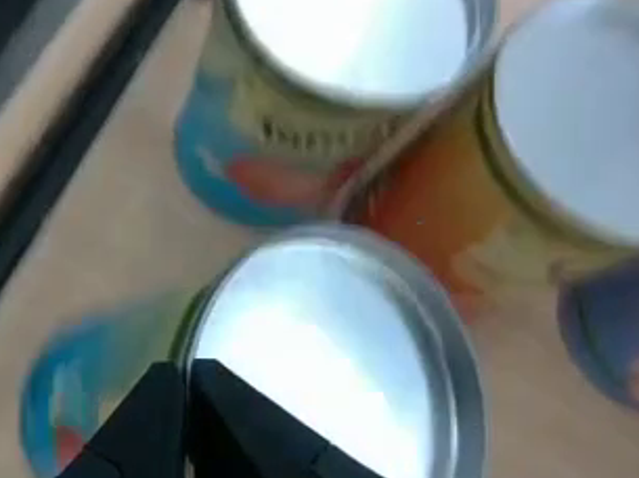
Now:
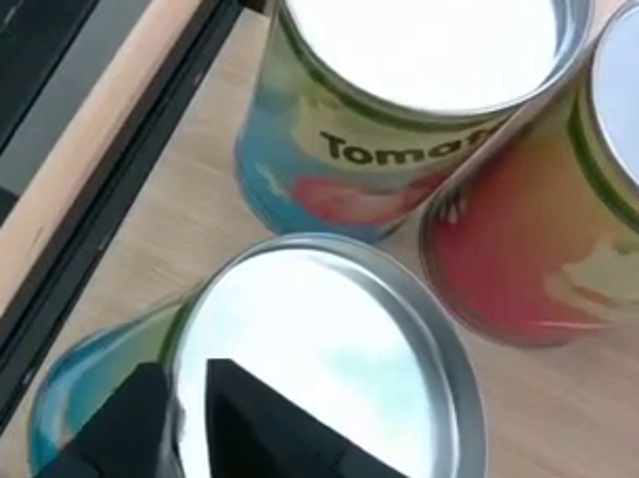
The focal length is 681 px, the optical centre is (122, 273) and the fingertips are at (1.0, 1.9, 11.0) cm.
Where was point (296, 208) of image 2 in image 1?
[231, 186]
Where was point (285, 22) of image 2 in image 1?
[228, 7]
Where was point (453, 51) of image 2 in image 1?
[376, 44]
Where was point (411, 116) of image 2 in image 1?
[338, 102]
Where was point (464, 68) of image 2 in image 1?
[386, 56]
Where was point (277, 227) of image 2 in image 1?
[213, 203]
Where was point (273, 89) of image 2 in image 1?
[213, 71]
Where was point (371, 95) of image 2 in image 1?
[304, 81]
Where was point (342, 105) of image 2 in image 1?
[277, 91]
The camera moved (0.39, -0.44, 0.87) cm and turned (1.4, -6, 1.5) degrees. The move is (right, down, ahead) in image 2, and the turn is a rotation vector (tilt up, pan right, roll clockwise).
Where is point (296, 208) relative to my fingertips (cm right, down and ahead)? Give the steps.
Match in image 1: (231, 186)
Lens distortion: small
Without the rotation = (231, 186) rotated by (-1.4, 6, -1.5) degrees = (303, 197)
Disparity in y = 197 - 208 = -11 px
Pixels from centre = 197 - 273 = -76 px
Depth = (focal length · move down - pixels from centre · move ahead) / disparity = (681 · (-0.44) - (-76) · 0.87) / (-11) = (-299.64 - (-66.12)) / (-11) = -233.52 / (-11) = 21.2 cm
Right of the camera = (x - centre x) · depth / focal length = (296 - 122) · 21.2 / 681 = 5.4 cm
Down from the camera = (y - centre y) · depth / focal length = (208 - 273) · 21.2 / 681 = -2.0 cm
From the fingertips = (right, down, depth) - fingertips = (5.4, -2.0, 21.2) - (1.0, 1.9, 11.0) = (4.4, -3.9, 10.2) cm
Between the fingers? no
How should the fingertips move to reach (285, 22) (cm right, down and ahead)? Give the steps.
Match in image 1: (228, 7)
Lens distortion: small
Without the rotation = (228, 7) rotated by (-1.4, 6, -1.5) degrees = (294, 17)
Disparity in x = 294 - 285 = 9 px, too small to triangulate
Estimated depth ≈ 15.1 cm
Right of the camera = (x - centre x) · depth / focal length = (285 - 122) · 15.1 / 681 = 3.6 cm
Down from the camera = (y - centre y) · depth / focal length = (22 - 273) · 15.1 / 681 = -5.6 cm
From the fingertips = (right, down, depth) - fingertips = (3.6, -5.6, 15.1) - (1.0, 1.9, 11.0) = (2.6, -7.5, 4.1) cm
Between the fingers? no
